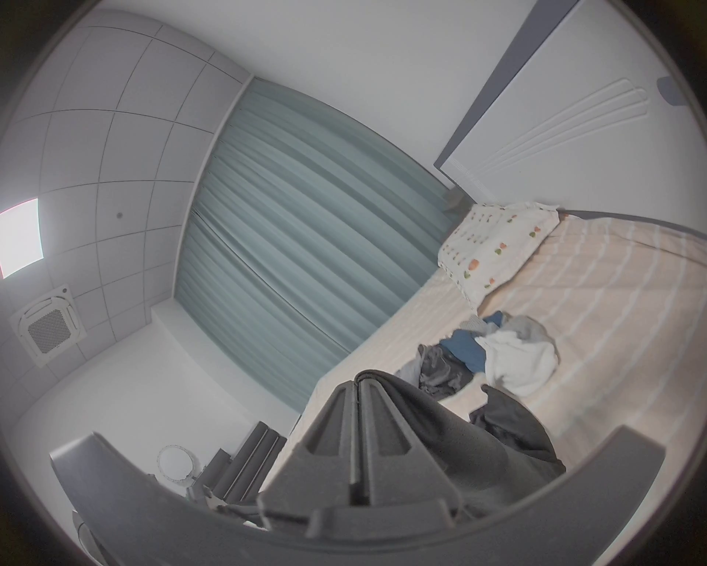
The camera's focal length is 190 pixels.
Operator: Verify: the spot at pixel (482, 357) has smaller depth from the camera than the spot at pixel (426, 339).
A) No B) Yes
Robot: B
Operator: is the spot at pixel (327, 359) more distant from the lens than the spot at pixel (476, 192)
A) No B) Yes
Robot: B
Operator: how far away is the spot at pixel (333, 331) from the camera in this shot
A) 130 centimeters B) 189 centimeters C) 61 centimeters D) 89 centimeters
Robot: B
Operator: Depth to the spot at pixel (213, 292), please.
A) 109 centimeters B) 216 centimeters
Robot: B
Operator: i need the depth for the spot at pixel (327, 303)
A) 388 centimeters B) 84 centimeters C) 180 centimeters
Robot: C
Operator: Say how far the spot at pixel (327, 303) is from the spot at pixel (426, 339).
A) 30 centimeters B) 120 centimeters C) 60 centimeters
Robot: B
